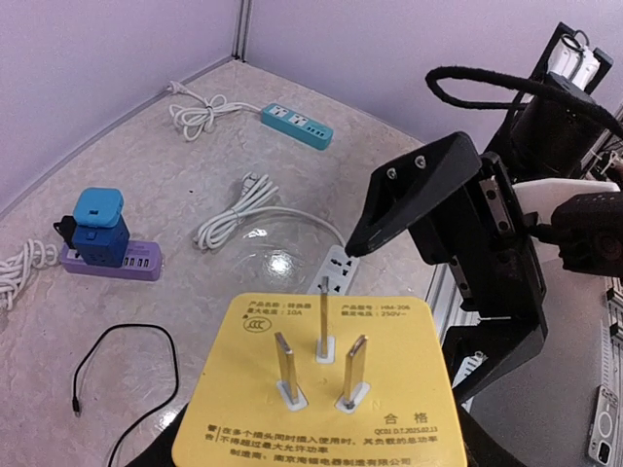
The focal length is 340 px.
(1) Is the surface at 465,49 at a shallower depth than the surface at 45,168?
Solution: no
(2) closest to cam between the surface at 554,252 and the surface at 20,248?
Solution: surface at 554,252
(3) From where the camera stands, is the surface at 137,206 or the surface at 363,55 closer?
Solution: surface at 137,206
(4) Depth to the surface at 561,363, please. (Unit: millimeters) Leave out the unit.
Solution: 508
(5) Length of the straight line joining the surface at 554,252 and the surface at 561,363 in millimeters? Leave out the unit.
Solution: 540
(6) Q: distance between the surface at 20,248 and the surface at 465,49 in millimeters? Leave out the unit.
Solution: 994
(7) What is the distance between the surface at 137,206 and the surface at 363,55, measured point to point in millimeters? Leave out the unit.
Solution: 666
